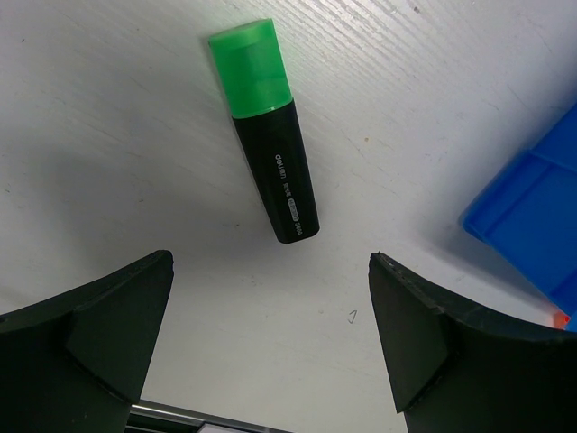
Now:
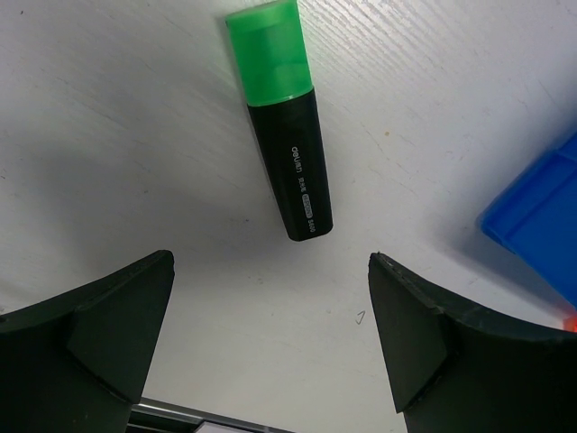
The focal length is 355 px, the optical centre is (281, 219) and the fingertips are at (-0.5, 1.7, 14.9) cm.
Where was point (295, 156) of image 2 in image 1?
[279, 163]
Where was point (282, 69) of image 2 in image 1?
[263, 84]
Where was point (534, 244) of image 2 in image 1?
[510, 240]
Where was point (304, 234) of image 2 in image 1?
[292, 236]
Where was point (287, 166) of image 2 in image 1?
[272, 173]
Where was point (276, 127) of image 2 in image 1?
[260, 137]
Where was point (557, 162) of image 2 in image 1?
[531, 162]
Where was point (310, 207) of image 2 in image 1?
[296, 211]
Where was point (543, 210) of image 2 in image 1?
[518, 208]
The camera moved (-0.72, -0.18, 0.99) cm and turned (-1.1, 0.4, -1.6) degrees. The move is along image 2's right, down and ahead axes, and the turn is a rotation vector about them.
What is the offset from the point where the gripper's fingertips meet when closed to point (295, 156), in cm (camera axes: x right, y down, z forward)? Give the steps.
Same point in image 1: (279, 163)
Lens distortion: small
With the camera's turn undone = (279, 163) rotated by (1.1, -0.4, 1.6) degrees = (278, 156)
Parallax in x = 278 - 295 = -17 px
Pixels from centre = 278 - 281 = -3 px
Depth = (focal length * move right - pixels from centre * move ahead) / parallax = (355 * (-0.72) - (-3) * 0.99) / (-17) = (-255.6 - (-2.97)) / (-17) = -252.63 / (-17) = 14.9 cm
Right of the camera = (x - centre x) * depth / focal length = (295 - 281) * 14.9 / 355 = 0.6 cm
Down from the camera = (y - centre y) * depth / focal length = (156 - 219) * 14.9 / 355 = -2.6 cm
Offset = (right, down, depth) - fingertips = (0.6, -2.6, 14.9) - (-0.5, 1.7, 14.9) = (1.1, -4.3, 0.0) cm
Would the fingertips close on that exact spot? no
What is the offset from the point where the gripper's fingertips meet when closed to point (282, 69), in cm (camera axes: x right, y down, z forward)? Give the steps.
Same point in image 1: (263, 84)
Lens distortion: small
With the camera's turn undone = (263, 84) rotated by (1.1, -0.4, 1.6) degrees = (264, 76)
Parallax in x = 264 - 282 = -18 px
Pixels from centre = 264 - 281 = -17 px
Depth = (focal length * move right - pixels from centre * move ahead) / parallax = (355 * (-0.72) - (-17) * 0.99) / (-18) = (-255.6 - (-16.83)) / (-18) = -238.77 / (-18) = 13.3 cm
Right of the camera = (x - centre x) * depth / focal length = (282 - 281) * 13.3 / 355 = 0.0 cm
Down from the camera = (y - centre y) * depth / focal length = (69 - 219) * 13.3 / 355 = -5.6 cm
Offset = (right, down, depth) - fingertips = (0.0, -5.6, 13.3) - (-0.5, 1.7, 14.9) = (0.5, -7.3, -1.6) cm
Would the fingertips close on that exact spot? no
